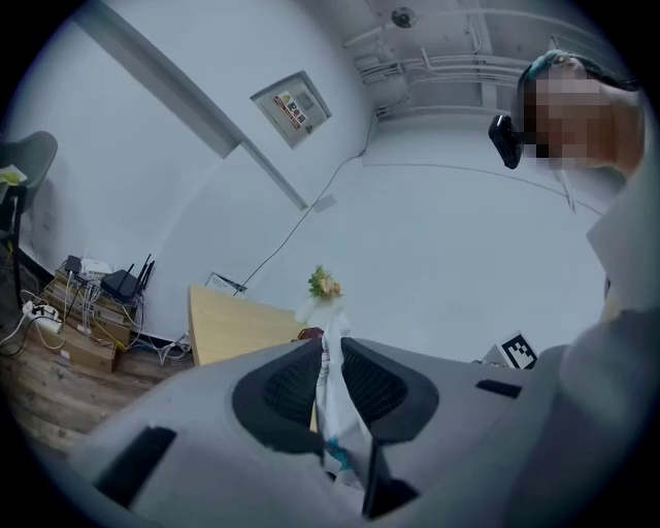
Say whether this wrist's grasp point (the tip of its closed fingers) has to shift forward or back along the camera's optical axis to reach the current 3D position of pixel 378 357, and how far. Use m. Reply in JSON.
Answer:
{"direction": "back", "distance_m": 0.032}

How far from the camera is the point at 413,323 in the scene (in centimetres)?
59.8

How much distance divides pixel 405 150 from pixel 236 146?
1.350 meters

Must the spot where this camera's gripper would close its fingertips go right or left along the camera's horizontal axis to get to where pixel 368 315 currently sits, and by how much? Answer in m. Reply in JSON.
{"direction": "right", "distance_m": 0.172}

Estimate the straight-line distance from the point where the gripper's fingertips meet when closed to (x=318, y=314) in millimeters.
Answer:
777

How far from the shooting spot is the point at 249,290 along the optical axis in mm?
1116

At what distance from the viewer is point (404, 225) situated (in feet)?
2.755

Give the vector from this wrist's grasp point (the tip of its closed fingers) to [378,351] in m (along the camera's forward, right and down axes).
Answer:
(-0.023, 0.022, 0.001)

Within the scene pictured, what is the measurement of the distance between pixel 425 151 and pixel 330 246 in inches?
45.60

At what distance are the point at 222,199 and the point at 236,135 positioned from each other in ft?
1.337

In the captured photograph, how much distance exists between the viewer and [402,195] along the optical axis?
3.109ft

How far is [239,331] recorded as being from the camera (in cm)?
42.3

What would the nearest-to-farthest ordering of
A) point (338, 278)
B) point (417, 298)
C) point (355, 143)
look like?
point (417, 298) → point (338, 278) → point (355, 143)

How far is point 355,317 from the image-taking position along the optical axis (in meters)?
0.740

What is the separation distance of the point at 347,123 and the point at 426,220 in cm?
121.2

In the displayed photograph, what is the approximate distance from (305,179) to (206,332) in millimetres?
1134

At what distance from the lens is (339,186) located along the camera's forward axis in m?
1.249

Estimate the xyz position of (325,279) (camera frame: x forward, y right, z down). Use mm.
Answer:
(828, -30, 91)

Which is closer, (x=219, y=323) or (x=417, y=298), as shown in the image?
(x=219, y=323)

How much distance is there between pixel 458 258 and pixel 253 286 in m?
1.328

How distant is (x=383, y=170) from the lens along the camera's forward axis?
1159 millimetres

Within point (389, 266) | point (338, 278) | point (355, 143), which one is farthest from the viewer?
point (355, 143)

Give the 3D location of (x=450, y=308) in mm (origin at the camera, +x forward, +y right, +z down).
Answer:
(546, 499, 192)

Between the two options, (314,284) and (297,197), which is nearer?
(314,284)

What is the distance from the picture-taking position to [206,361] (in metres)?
0.246

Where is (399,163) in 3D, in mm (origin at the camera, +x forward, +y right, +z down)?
(1098, 567, -826)

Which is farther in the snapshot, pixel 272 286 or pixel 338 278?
pixel 272 286
